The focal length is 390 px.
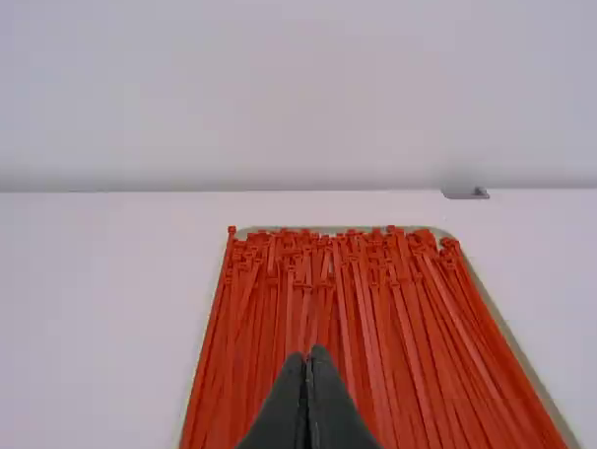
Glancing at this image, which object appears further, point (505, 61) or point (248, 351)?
point (505, 61)

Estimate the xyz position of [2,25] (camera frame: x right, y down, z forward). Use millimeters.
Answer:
(-354, -238, 467)

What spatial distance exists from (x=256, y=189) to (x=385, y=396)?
1.256ft

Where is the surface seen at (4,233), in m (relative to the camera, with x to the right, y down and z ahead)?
(-0.352, 0.011, 0.463)

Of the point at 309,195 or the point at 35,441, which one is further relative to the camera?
the point at 309,195

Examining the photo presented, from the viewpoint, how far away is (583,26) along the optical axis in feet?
1.579

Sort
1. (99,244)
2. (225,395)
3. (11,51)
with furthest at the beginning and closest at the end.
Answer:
(11,51)
(99,244)
(225,395)

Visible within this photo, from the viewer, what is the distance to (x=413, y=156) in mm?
570

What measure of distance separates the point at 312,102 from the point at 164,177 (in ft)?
0.804

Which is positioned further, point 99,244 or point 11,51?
point 11,51

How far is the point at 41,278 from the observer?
394 mm

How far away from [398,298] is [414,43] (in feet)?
1.093

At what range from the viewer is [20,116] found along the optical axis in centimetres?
52.4

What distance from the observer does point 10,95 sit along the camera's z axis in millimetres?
509

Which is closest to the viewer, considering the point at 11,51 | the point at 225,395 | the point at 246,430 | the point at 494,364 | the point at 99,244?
the point at 246,430

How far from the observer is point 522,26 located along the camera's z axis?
480 millimetres

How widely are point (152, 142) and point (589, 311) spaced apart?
558mm

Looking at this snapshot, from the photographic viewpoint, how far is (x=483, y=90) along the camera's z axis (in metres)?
0.522

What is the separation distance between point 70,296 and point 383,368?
300mm

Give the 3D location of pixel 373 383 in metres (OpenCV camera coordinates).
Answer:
(0.056, 0.118, 0.282)

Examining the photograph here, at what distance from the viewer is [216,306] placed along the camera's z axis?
0.346m

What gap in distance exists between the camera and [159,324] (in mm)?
342

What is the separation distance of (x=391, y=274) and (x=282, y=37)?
323 millimetres
